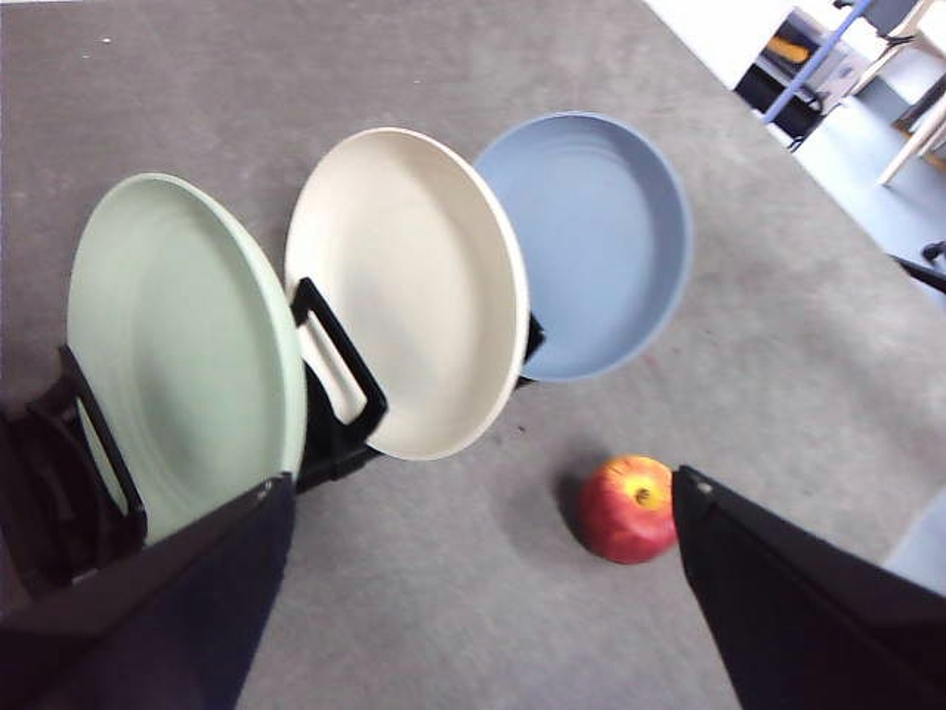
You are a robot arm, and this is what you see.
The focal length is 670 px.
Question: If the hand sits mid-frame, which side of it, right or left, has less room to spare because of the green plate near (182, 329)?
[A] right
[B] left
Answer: B

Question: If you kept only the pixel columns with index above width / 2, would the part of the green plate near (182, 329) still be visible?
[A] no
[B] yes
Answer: A

